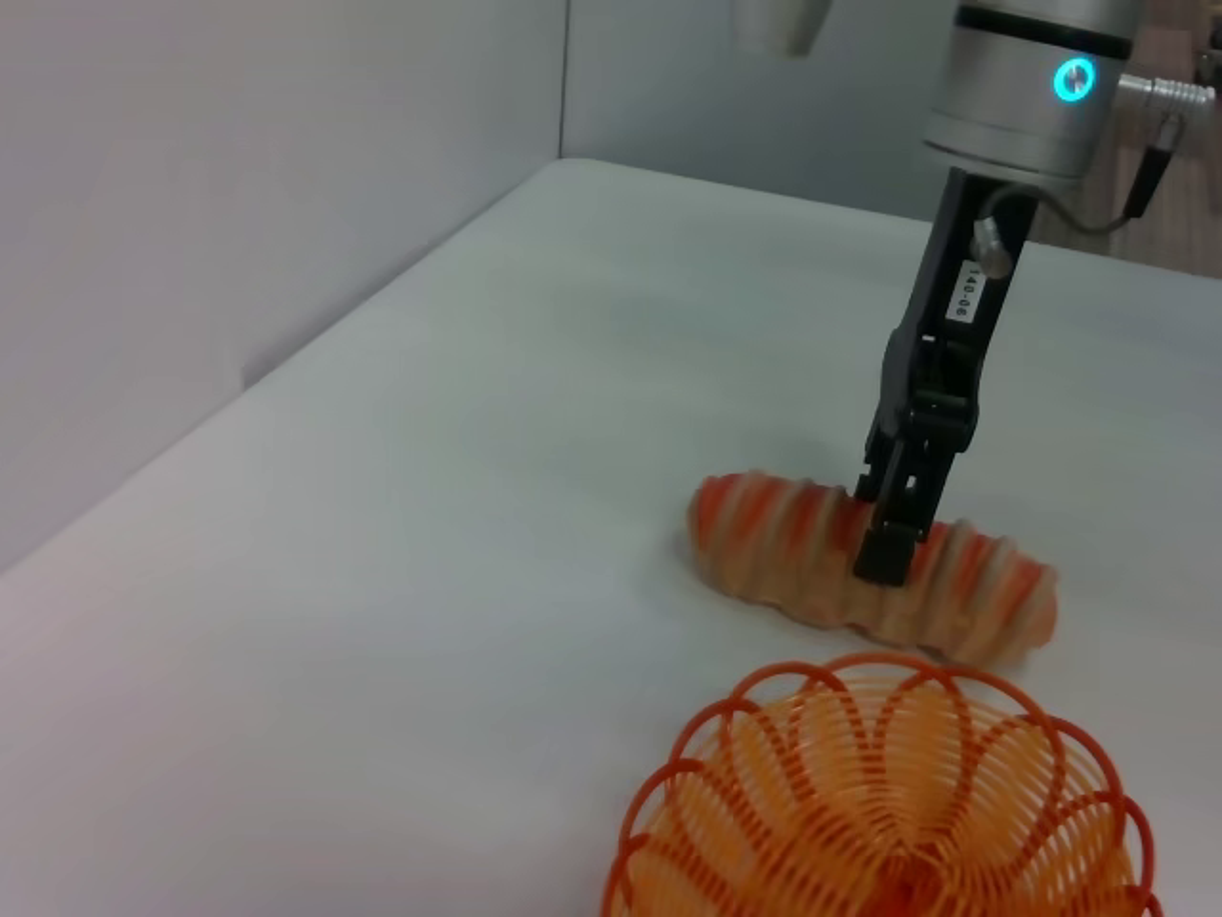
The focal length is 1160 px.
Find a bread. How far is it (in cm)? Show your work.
Position in the image: (783, 545)
Edge pixels: (688, 517), (1055, 621)
Apparent size = √((1055 − 688)² + (621 − 517)²) = 381 px
Physical size ≈ 13.9 cm
Distance = focal length × physical size ÷ apparent size = 1160 × 13.9 ÷ 381 = 42.3 cm
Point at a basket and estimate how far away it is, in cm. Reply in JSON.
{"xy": [888, 791], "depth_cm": 35.5}
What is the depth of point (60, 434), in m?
0.451
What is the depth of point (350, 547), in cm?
47.1
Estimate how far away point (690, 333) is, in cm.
64.0
